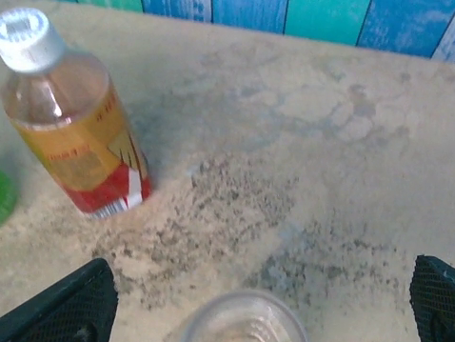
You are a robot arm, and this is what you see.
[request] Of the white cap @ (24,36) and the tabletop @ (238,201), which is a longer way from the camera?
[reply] the tabletop
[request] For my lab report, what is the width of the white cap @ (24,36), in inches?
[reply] 1.2 in
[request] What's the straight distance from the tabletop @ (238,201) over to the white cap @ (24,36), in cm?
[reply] 21.3 cm
